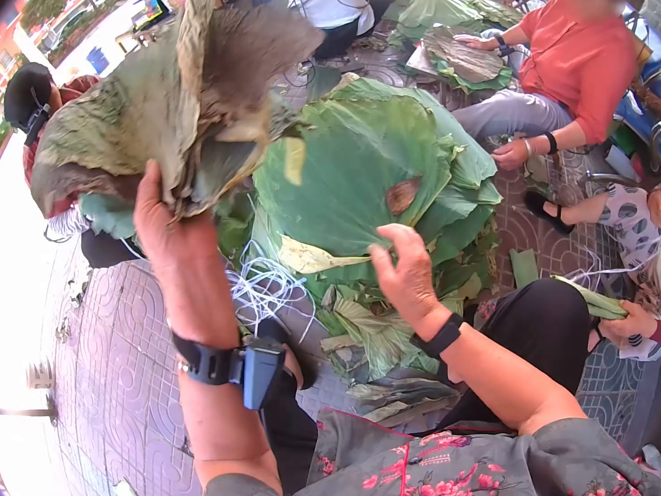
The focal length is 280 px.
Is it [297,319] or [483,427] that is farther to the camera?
[297,319]

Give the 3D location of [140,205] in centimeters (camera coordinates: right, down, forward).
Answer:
(-16.9, -3.8, 20.0)

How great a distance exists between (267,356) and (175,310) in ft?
0.29

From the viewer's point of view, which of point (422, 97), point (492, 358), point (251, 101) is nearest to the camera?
point (251, 101)

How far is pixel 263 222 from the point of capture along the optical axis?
32.33 inches

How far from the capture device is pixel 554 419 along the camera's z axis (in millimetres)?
192

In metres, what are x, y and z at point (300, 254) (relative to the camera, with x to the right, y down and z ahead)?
(-0.058, 0.012, 0.535)

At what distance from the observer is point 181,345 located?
0.693ft

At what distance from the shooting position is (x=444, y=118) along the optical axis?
59.1 cm

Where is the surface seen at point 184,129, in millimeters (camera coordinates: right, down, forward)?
(-124, -99, 193)

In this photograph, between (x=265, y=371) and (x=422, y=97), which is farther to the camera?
(x=422, y=97)

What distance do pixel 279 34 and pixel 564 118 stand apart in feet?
3.13

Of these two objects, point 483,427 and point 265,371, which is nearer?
point 265,371

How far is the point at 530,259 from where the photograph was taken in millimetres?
748

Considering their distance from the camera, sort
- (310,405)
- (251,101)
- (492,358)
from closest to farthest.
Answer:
(251,101)
(492,358)
(310,405)

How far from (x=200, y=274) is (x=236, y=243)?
2.284 feet

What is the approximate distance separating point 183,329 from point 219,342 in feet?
0.12

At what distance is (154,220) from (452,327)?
1.120ft

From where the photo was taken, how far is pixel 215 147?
21.1 cm

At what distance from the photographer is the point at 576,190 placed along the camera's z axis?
84.4 cm

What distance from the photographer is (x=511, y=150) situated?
590mm

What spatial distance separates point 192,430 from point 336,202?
416 mm

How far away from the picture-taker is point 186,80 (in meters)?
0.15
